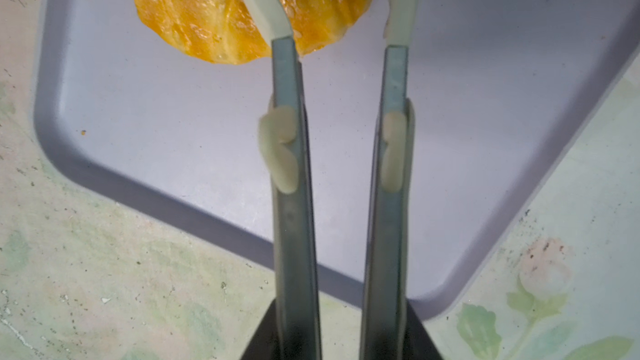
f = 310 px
approach-axis distance from the gripper tips to the lilac tray at x=174, y=115 - 0.103 metres.
required lateral move for the lilac tray at x=174, y=115 - Left.
